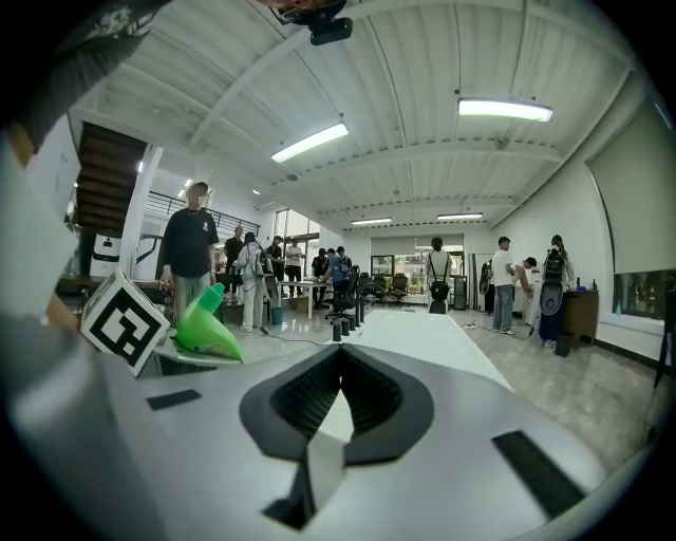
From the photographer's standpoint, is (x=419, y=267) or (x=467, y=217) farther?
(x=419, y=267)

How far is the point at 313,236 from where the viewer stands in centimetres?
563.8

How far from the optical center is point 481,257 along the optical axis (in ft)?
13.524

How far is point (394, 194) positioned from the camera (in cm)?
358.8

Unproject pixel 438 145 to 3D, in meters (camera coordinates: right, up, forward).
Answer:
(1.498, 1.850, 1.810)

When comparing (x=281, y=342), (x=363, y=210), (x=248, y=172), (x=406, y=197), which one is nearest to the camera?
(x=281, y=342)

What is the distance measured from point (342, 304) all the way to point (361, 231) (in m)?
3.359

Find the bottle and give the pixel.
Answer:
[207, 329]

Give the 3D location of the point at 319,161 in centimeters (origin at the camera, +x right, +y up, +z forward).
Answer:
(-35.7, 195.1, 257.4)

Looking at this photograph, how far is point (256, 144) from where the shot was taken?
191.0 centimetres

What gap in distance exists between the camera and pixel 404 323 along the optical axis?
1190mm

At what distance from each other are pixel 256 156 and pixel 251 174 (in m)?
0.547

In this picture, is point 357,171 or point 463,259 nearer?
point 357,171

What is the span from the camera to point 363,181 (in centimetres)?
314.7

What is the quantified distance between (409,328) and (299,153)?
300.2 cm

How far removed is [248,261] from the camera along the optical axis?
89.76 inches

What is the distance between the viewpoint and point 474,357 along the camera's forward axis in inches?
21.58

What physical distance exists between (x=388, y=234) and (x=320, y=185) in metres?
2.924
